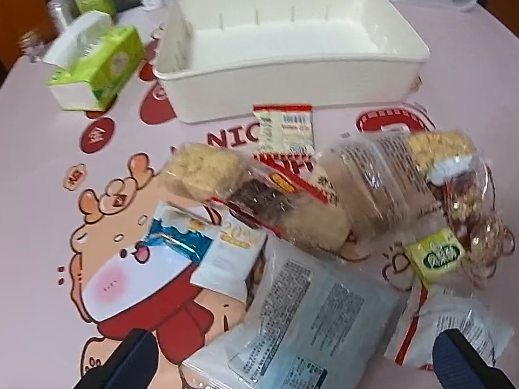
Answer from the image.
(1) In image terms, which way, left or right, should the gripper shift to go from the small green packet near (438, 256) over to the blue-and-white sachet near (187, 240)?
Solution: left
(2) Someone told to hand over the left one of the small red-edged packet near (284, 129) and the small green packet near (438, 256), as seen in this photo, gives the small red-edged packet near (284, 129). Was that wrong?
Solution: no
